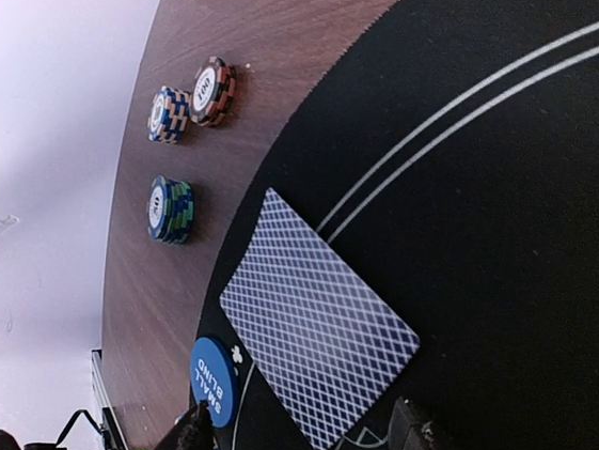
**Question:** From this vantage point, how far off is the blue small-blind disc at column 214, row 382, in millimetres? Reply in plain English.
**Answer:** 169 millimetres or so.

**Question:** Compute the depth of the single card at column 317, row 317 in camera coordinates. Use millimetres. Reply in plain English.
**Answer:** Somewhere near 122 millimetres.

**Question:** Is the surface at column 236, row 137 nearer to the point the photo was taken from than the surface at column 292, row 122?
**Answer:** No.

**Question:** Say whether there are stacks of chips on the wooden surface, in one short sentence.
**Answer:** Yes, there are stacks of chips on the wood.

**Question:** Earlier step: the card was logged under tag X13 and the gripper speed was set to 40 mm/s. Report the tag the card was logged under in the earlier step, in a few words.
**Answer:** Tag X13

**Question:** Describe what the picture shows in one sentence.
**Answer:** A tilted view shows a face-down patterned card and a blue small-blind disc on a black mat with white lines, with three stacks of poker chips on the wooden surface beside it.

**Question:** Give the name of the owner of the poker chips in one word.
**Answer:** Unknown

